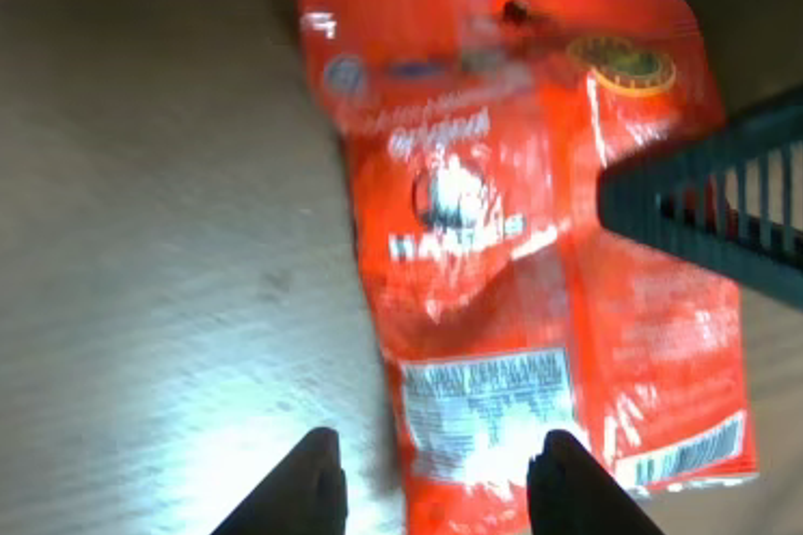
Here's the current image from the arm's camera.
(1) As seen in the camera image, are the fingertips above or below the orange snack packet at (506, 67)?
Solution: Below.
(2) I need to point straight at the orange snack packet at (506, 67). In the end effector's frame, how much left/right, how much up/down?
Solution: Right: 1.9 cm and up: 2.9 cm.
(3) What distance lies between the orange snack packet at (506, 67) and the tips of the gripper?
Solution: 10.8 cm.
